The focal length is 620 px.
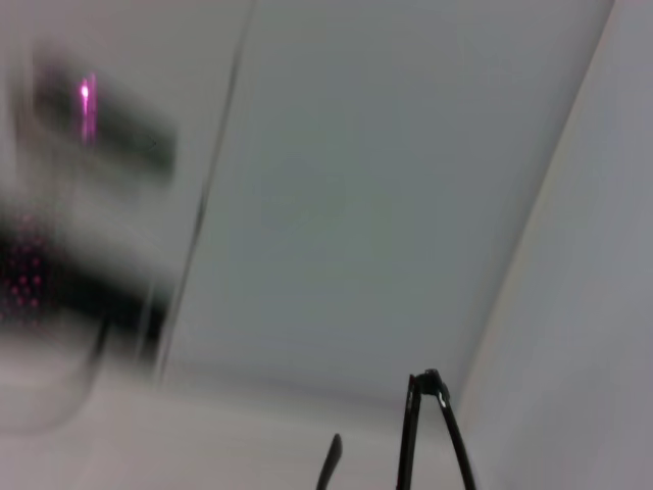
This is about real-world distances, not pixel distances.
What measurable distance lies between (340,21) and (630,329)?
0.36 meters

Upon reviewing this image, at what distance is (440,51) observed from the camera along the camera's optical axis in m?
0.59

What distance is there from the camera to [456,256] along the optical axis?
0.66m

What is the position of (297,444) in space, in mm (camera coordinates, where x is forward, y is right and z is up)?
(669, -39, -213)

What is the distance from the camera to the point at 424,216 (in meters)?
0.64

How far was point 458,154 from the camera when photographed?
623mm

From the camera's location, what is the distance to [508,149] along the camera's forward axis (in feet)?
2.04

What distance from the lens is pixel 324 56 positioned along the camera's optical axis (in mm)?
580

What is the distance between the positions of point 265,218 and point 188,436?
23.2 centimetres

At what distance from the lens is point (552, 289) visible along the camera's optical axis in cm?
58.1

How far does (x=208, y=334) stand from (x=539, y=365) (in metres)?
0.34

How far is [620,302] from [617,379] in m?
0.06

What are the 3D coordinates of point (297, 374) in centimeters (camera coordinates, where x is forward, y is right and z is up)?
(69.1, -4.0, -14.3)

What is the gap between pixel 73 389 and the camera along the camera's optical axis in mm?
642
